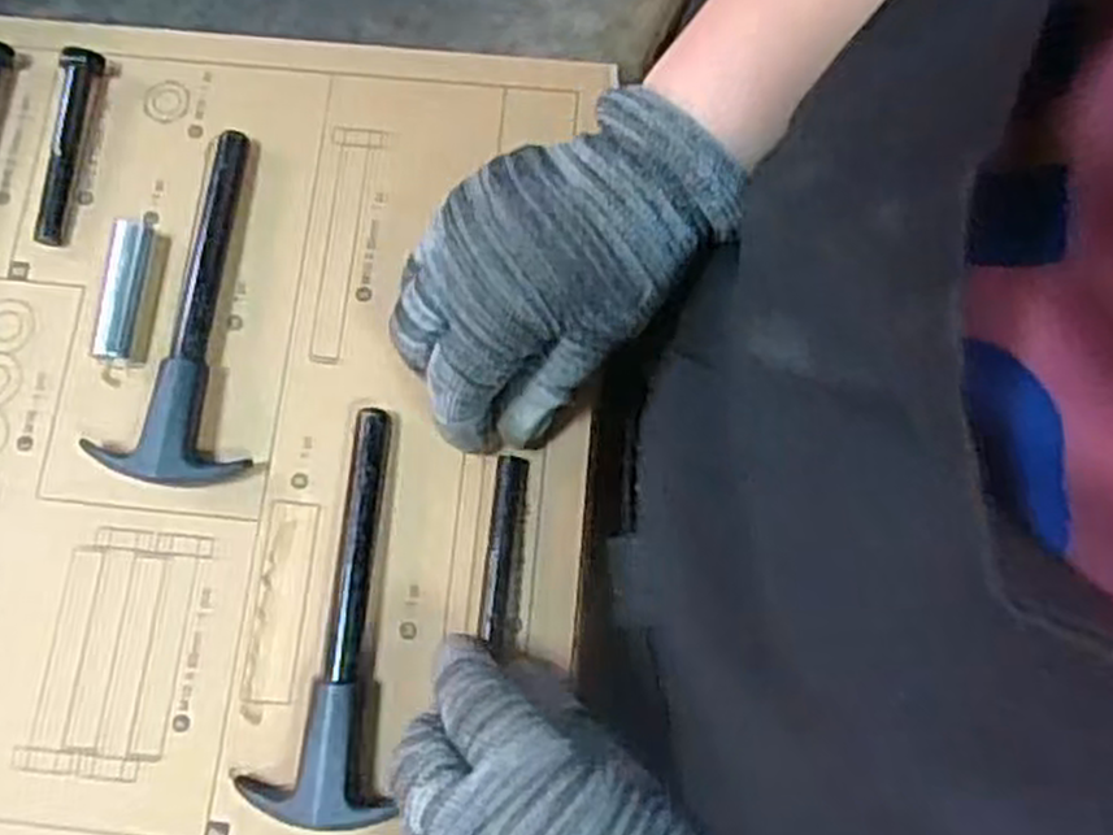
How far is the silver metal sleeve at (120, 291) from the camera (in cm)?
36.9
